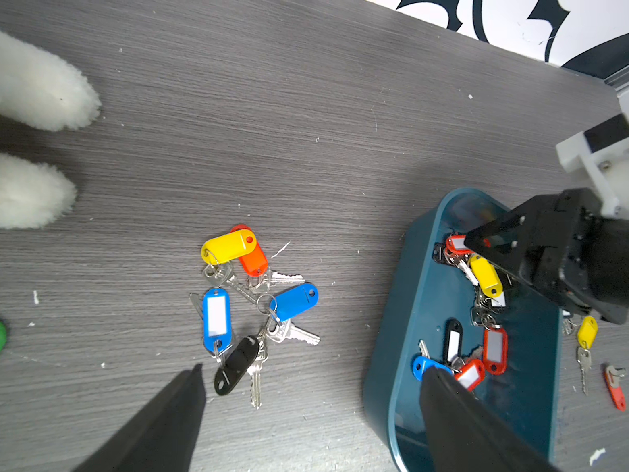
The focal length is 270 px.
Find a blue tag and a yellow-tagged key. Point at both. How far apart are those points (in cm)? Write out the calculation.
Blue tag: pixel (291, 303), depth ≈ 25.2 cm
Yellow-tagged key: pixel (226, 247), depth ≈ 23.8 cm
Offset across the image ≈ 7.5 cm
Depth offset = 25.2 − 23.8 = 1.4 cm
Distance = √(offset across the image² + depth offset²) = √(7.5² + 1.4²) = 7.6 cm
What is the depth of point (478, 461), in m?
0.066
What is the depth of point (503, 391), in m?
0.281
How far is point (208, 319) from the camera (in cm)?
22.8
